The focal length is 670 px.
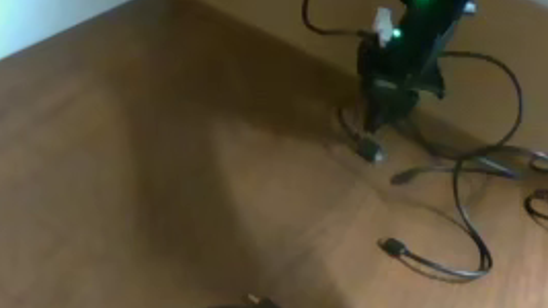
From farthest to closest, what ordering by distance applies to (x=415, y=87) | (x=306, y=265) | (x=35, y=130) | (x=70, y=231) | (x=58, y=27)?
(x=58, y=27), (x=415, y=87), (x=35, y=130), (x=306, y=265), (x=70, y=231)

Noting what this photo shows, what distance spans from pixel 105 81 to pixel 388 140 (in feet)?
1.234

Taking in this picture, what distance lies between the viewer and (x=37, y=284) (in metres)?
0.534

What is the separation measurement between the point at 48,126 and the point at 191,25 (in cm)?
35.5

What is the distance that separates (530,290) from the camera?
0.736m

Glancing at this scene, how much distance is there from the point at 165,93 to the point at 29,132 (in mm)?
193

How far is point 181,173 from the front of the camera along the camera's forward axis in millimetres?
712

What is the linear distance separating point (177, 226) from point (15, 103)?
9.36 inches

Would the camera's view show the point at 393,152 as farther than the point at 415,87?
Yes

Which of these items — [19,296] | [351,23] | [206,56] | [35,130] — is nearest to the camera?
[19,296]

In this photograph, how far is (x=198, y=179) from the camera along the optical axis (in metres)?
0.711

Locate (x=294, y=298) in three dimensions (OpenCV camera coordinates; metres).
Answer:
(0.019, 0.136, 0.613)

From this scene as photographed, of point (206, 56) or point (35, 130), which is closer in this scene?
point (35, 130)

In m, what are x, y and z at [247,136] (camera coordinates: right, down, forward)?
(-0.033, -0.019, 0.812)

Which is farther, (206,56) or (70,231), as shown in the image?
(206,56)

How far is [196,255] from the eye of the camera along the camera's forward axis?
61.9 centimetres

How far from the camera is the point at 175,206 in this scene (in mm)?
666

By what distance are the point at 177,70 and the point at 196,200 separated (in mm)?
258

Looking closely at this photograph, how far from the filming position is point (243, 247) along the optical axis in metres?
0.647

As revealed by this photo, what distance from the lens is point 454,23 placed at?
72.9cm

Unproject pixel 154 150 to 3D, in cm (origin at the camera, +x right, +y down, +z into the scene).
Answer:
(-13.1, -0.2, 73.2)

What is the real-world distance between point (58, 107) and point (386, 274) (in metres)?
0.400

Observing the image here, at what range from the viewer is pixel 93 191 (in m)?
0.645
